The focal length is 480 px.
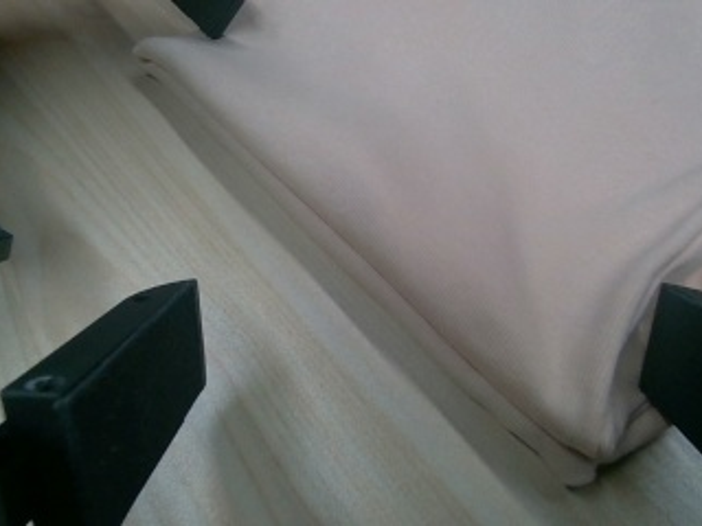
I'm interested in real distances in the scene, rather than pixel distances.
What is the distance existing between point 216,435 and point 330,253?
0.05 metres

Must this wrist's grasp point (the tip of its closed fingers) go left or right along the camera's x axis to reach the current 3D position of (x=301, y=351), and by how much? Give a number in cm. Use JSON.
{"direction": "left", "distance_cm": 2.5}

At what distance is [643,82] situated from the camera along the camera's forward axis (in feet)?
0.40

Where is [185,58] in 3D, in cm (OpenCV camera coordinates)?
(-4.8, -6.0, 14.1)

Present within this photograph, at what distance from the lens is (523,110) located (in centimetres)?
11.8

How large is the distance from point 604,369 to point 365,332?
0.163ft

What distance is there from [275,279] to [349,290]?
0.74 inches

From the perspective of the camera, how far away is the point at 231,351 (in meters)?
0.11

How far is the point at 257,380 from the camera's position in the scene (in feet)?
0.35

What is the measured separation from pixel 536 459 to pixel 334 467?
40mm

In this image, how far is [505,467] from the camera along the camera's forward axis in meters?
0.09

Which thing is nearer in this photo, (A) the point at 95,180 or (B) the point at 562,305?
(B) the point at 562,305

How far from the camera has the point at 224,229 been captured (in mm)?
127

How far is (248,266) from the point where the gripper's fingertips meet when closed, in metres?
0.04

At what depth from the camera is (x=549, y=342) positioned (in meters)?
0.08

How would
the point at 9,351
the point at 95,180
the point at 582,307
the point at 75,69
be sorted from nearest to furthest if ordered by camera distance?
the point at 582,307 < the point at 9,351 < the point at 95,180 < the point at 75,69

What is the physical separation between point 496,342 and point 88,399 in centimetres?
6.4

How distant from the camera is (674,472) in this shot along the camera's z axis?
3.24 inches

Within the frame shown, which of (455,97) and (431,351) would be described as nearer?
(431,351)

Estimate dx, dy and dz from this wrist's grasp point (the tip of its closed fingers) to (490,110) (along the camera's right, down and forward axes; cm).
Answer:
(2.1, -4.5, 0.7)

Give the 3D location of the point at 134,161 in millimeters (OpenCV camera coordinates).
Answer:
(-63, -30, 142)

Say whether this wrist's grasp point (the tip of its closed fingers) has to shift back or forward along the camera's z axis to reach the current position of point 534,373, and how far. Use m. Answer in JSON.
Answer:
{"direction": "back", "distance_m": 0.030}

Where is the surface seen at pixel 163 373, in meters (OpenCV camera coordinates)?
(-0.027, 0.016, 0.069)

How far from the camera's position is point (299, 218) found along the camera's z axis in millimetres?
124

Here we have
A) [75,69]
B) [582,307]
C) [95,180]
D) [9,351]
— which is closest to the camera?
[582,307]

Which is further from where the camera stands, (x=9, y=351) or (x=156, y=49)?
(x=156, y=49)
